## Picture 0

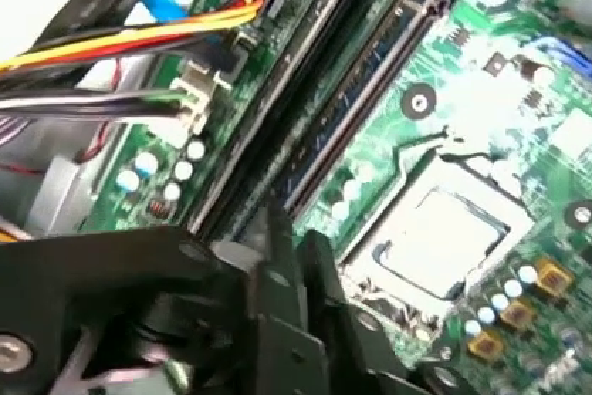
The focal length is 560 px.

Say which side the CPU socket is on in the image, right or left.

right

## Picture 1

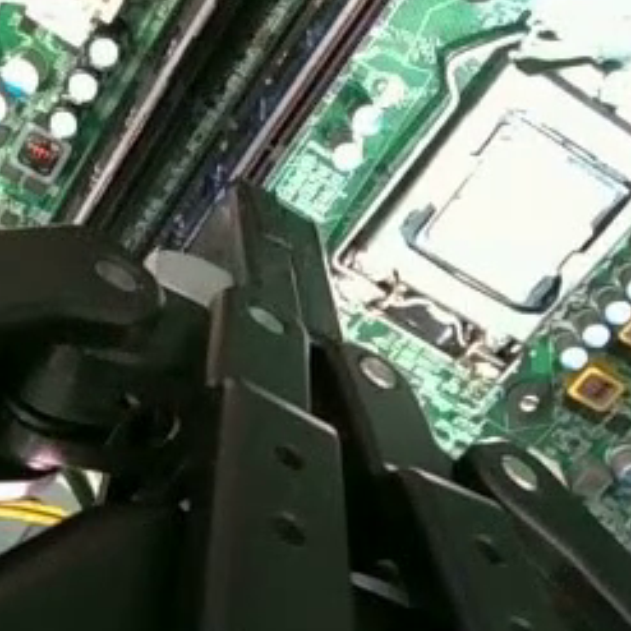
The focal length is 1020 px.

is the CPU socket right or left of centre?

right

